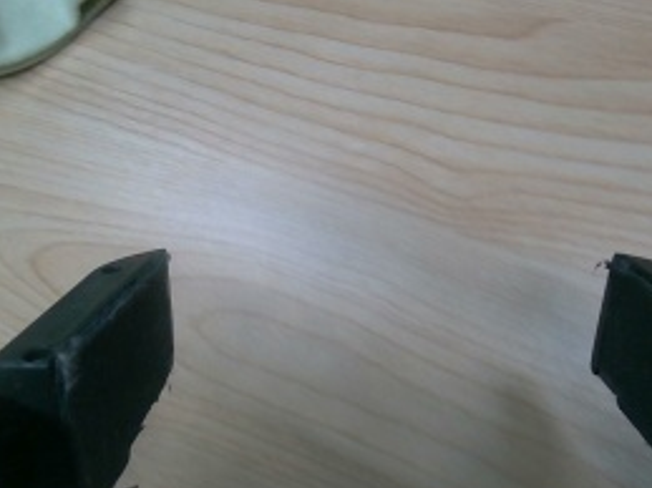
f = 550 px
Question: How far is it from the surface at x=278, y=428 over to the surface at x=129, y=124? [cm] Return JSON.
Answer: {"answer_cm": 10.3}

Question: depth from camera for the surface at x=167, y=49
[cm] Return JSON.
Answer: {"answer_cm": 18.1}

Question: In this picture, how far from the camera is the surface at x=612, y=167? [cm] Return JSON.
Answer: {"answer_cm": 14.3}

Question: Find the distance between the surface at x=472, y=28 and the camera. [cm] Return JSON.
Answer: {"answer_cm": 17.3}

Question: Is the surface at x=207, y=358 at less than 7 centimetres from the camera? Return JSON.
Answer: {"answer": false}

